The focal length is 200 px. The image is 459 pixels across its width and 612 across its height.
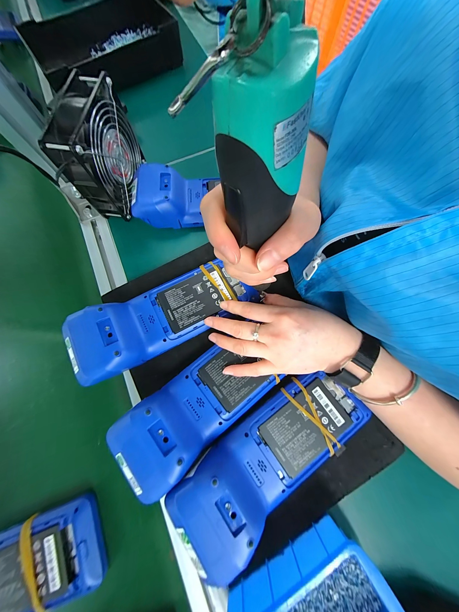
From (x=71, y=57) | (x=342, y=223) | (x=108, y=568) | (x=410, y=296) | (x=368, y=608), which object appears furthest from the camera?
(x=71, y=57)

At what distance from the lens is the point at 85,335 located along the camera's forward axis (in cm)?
21.7

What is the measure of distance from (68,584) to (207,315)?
0.303 metres

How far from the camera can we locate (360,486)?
8.72 inches

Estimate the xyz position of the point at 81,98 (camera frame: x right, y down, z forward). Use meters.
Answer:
(-0.172, -0.243, 0.235)

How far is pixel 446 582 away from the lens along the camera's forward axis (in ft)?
0.674

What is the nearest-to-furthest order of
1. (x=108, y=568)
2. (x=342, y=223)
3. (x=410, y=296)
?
(x=410, y=296) < (x=342, y=223) < (x=108, y=568)

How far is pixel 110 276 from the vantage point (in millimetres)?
347

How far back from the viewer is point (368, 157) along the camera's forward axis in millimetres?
170

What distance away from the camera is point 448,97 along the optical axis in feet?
0.393

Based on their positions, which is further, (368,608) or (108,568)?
(108,568)

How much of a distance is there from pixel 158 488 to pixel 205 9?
101.8cm

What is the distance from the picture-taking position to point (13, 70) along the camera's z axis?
44.0 centimetres

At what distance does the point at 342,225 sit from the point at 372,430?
23.5cm

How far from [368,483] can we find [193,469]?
0.639ft

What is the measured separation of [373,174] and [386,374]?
7.11 inches

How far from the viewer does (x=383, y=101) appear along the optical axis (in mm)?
147

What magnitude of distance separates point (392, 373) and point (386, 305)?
0.099m

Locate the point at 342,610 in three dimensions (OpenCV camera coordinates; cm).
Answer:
(10.9, 29.1, 19.3)

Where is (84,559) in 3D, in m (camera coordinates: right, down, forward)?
(-0.147, 0.257, 0.204)

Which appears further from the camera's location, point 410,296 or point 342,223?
point 342,223

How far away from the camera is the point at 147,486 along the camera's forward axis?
0.182 meters
